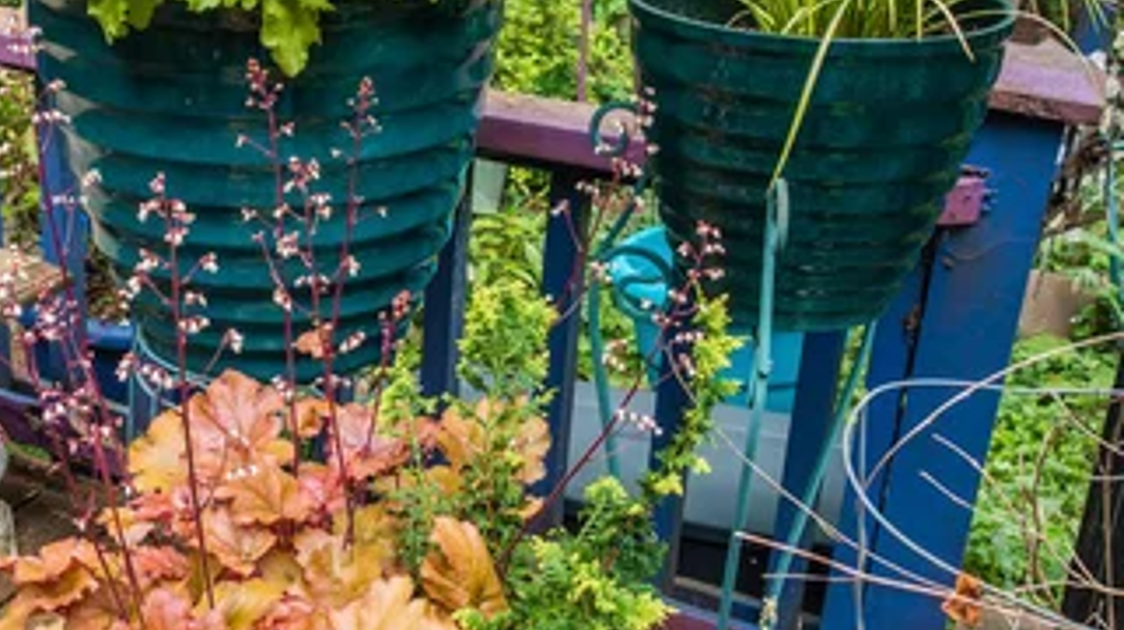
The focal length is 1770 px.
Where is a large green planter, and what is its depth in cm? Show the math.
Location: (229, 166)
Edge pixels: (68, 131), (467, 169)
Span in the image = sqrt((467 - 68)**2 + (169 - 131)**2) = 401 px
Actual span ~ 35.2 cm
Depth = focal length * actual span / span in the image = 1770 * 35.2 / 401 = 155.4 cm
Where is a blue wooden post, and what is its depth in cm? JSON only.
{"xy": [943, 435], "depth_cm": 179.9}
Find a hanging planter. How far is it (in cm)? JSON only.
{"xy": [849, 12], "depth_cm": 148.4}
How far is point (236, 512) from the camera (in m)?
1.48
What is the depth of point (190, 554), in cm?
150.5
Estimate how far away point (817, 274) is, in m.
1.52
